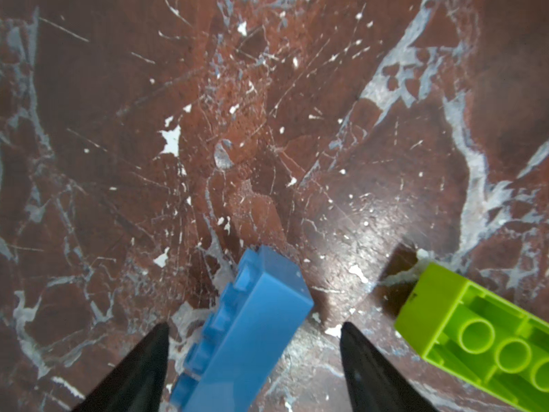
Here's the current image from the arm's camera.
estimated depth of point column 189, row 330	4 inches
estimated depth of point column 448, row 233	4 inches
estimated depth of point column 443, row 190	4 inches
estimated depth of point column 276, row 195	4 inches
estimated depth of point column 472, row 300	4 inches
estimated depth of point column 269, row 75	4 inches
